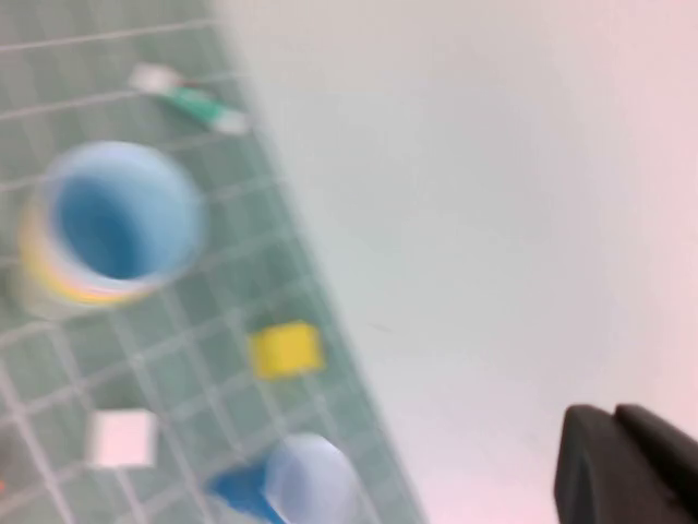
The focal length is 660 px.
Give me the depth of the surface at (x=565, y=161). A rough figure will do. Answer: 40 centimetres, roughly.
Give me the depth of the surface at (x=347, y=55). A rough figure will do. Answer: 50 centimetres, roughly.
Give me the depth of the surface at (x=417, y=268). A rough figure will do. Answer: 51 centimetres, roughly.
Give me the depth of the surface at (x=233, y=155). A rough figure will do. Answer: 57 centimetres, roughly.
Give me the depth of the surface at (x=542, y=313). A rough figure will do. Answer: 44 centimetres, roughly.
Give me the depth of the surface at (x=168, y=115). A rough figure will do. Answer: 55 centimetres, roughly.
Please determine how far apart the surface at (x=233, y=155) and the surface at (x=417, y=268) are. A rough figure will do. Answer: roughly 19 centimetres
